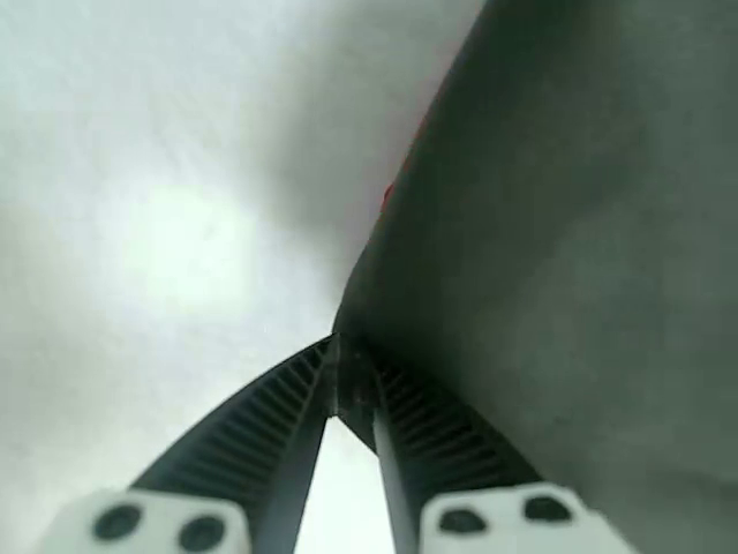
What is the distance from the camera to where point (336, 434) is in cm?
19.4

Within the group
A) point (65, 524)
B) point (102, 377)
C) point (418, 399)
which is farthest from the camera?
point (102, 377)

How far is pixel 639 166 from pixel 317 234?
99 mm

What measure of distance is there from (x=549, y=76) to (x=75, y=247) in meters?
0.15

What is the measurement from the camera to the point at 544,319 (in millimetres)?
163

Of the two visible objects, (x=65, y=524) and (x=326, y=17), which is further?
(x=326, y=17)

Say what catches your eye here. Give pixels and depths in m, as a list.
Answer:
- dark shirt (577,232): 0.157 m

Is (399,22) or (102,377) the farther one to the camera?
(102,377)

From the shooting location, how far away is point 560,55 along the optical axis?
0.14m

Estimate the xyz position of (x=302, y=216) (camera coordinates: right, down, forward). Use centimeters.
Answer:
(-2.5, -2.0, 16.7)

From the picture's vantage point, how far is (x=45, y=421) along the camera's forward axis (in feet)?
0.62

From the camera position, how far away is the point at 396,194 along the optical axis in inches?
6.20

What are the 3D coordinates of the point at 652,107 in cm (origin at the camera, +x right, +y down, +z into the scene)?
(7.6, -4.7, 14.6)

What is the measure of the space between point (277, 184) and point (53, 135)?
6.8cm

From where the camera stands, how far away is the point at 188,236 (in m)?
0.17

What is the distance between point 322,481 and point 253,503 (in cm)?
12.8

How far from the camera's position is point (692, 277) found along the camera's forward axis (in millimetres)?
157

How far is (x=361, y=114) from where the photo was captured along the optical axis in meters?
0.16
